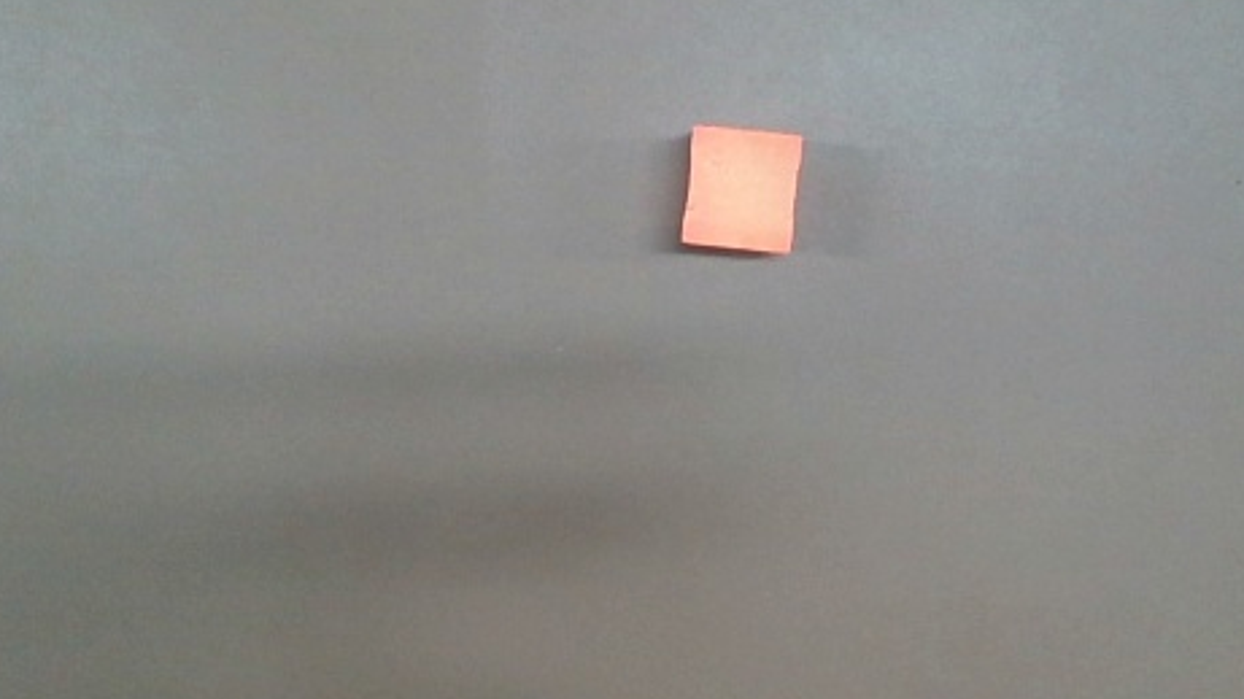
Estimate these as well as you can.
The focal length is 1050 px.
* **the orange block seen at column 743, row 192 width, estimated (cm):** 6.2
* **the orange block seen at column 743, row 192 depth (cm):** 56.9
